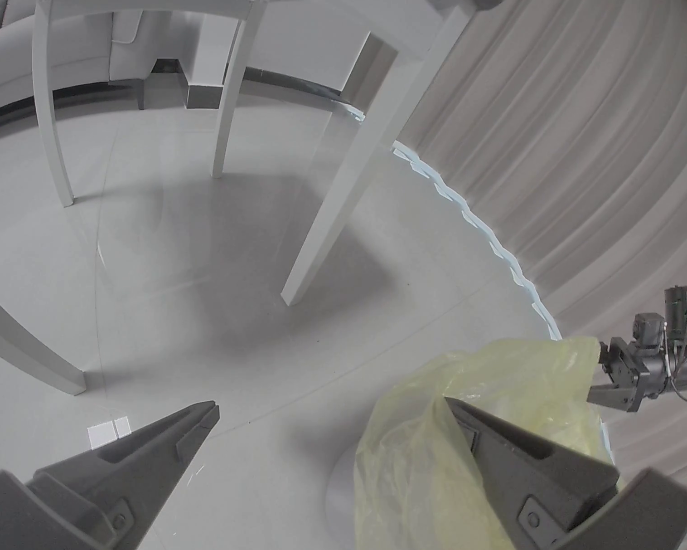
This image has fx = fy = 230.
Q: I want to know how far the spot at (481, 193) is from the spot at (418, 162). In centimetres, please.
A: 43.1cm.
Q: Let me check the distance from the spot at (280, 497) to the spot at (347, 390). In centimetres, please.
A: 17.5cm.
Q: How far does the camera sit from the spot at (347, 390) (centimetres)?
A: 33.0cm.
